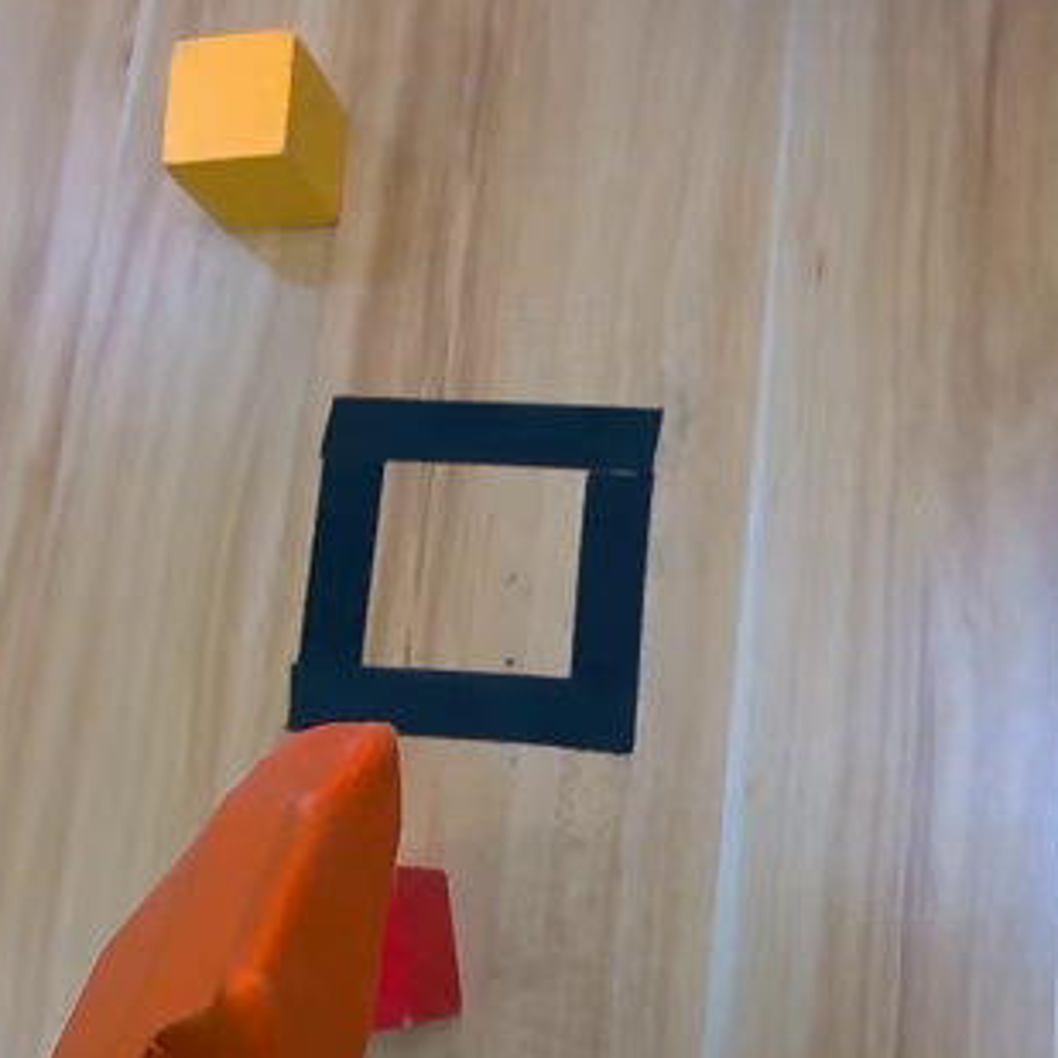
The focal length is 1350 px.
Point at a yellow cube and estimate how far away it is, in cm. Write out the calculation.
Location: (251, 104)
Opposite edges: (255, 32), (255, 227)
Size in the image = 227 - 32 = 195 px
Actual size ≈ 5.5 cm
Depth = focal length · actual size / size in the image = 1350 · 5.5 / 195 = 38.1 cm
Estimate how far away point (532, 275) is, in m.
0.408
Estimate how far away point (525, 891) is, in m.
0.376
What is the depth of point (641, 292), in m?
0.402
